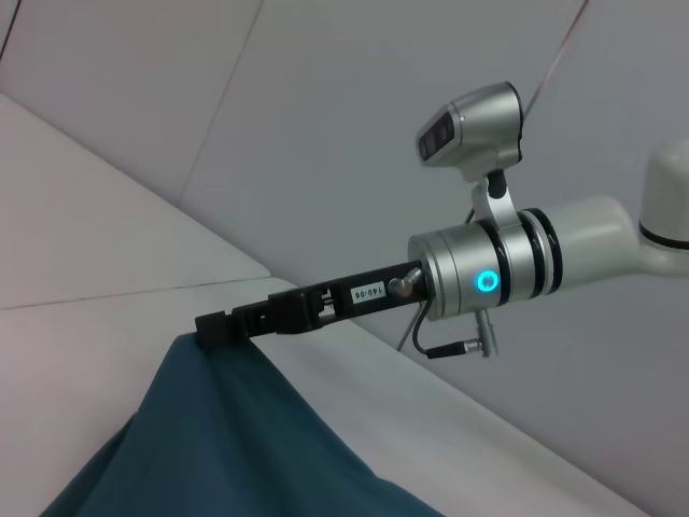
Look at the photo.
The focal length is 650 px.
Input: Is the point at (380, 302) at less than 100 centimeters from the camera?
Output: yes
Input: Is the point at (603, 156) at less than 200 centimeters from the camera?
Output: yes
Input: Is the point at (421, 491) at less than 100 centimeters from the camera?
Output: yes
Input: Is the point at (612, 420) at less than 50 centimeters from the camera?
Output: no
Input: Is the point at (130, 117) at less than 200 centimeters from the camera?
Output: yes
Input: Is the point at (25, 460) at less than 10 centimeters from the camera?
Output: no
